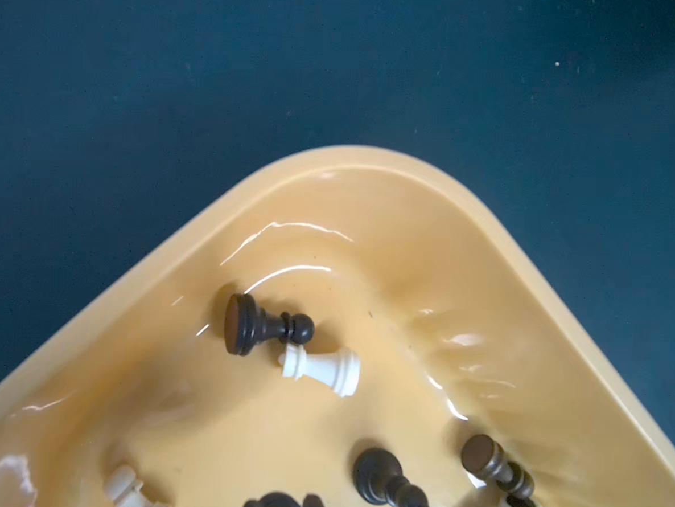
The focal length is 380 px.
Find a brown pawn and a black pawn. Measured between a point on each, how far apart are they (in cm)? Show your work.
Brown pawn: pixel (485, 463), depth ~ 15.0 cm
Black pawn: pixel (250, 325), depth ~ 13.3 cm
Gap in the image plane ~ 10.5 cm
Depth gap = 15.0 - 13.3 = 1.7 cm
Distance = sqrt(gap in the image plane**2 + depth gap**2) = sqrt(10.5**2 + 1.7**2) = 10.6 cm
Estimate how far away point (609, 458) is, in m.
0.115
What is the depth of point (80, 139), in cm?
14.5
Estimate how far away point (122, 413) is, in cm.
13.6
